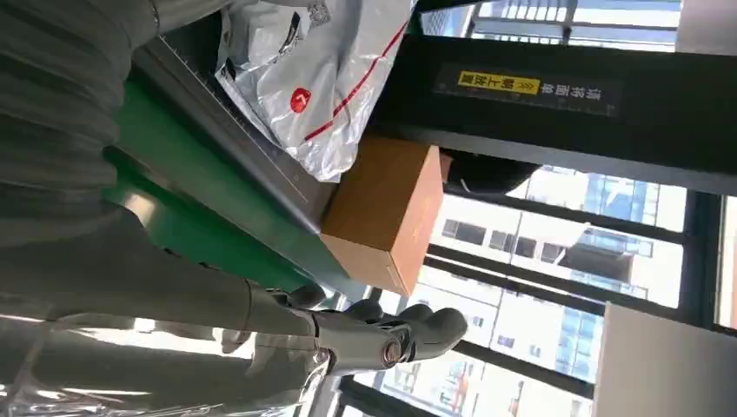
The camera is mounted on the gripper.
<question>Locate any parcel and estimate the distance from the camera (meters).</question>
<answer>(322, 78), 0.32 metres</answer>
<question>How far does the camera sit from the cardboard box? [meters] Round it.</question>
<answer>0.52</answer>
